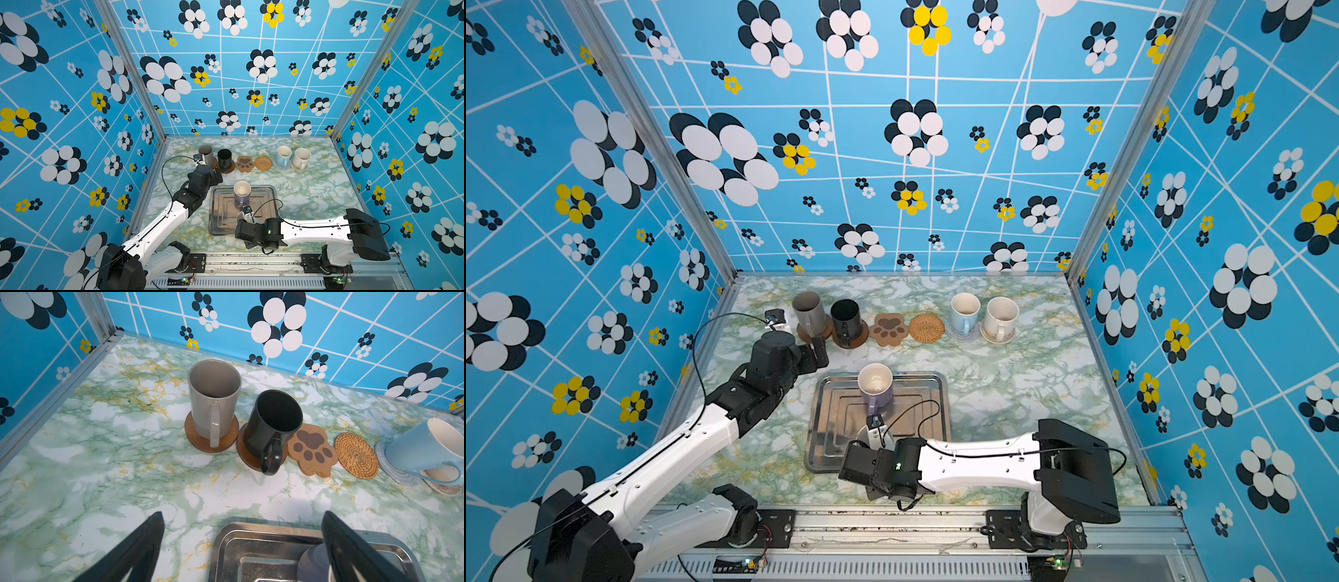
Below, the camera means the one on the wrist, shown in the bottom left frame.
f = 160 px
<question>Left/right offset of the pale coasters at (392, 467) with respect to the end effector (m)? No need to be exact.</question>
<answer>0.35 m right</answer>
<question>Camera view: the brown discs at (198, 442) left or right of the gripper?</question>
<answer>left</answer>
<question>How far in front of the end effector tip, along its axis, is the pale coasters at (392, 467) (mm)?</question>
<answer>~230 mm</answer>
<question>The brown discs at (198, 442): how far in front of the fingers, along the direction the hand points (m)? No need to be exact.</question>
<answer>~0.21 m</answer>
